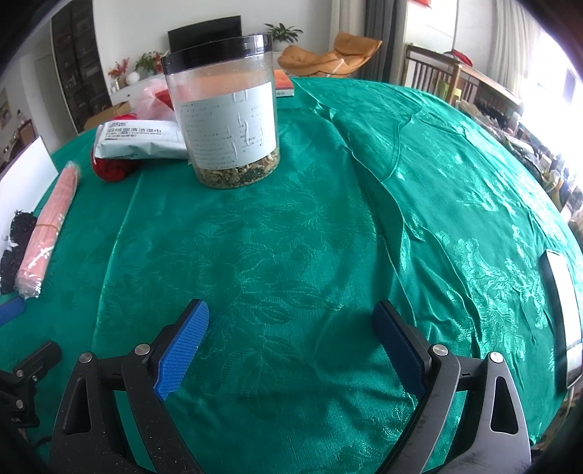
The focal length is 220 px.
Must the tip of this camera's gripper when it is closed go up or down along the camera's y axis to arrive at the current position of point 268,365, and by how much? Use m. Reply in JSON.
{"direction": "down", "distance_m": 0.023}

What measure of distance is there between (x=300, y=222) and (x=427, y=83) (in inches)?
91.91

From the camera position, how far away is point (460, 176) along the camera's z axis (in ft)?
0.639

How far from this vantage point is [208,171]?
0.162 metres

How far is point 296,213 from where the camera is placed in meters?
0.157

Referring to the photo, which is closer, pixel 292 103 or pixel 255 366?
pixel 255 366

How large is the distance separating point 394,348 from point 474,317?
0.074 m

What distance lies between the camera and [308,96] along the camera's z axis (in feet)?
1.069

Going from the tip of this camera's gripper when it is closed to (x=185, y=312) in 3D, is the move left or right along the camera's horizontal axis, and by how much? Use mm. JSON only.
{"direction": "left", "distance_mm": 49}

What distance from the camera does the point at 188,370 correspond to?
0.094m

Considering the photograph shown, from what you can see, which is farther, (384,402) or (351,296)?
(351,296)

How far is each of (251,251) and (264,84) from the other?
113mm

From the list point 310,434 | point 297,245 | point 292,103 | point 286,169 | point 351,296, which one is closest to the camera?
point 310,434

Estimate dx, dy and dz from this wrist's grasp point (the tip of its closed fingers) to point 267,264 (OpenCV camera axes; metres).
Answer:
(-0.013, -0.023, 0.003)

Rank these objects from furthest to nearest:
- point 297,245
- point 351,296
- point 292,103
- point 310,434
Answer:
point 292,103
point 297,245
point 351,296
point 310,434

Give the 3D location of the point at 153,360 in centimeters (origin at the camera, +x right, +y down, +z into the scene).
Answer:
(-4.8, 4.2, 6.2)

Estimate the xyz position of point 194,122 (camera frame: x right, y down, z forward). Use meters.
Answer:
(-0.063, -0.080, 0.127)

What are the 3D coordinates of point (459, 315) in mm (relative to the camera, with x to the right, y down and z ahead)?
(104, 45, 103)

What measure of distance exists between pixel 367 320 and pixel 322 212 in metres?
0.081

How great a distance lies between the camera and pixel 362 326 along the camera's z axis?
108 millimetres

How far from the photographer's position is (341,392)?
87mm

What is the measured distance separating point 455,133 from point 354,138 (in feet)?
0.750

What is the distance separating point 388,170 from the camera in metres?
0.189

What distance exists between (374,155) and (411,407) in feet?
0.688

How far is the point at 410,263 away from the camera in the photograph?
0.129 meters

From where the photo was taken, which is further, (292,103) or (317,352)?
(292,103)

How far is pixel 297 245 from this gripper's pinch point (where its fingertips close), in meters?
0.036
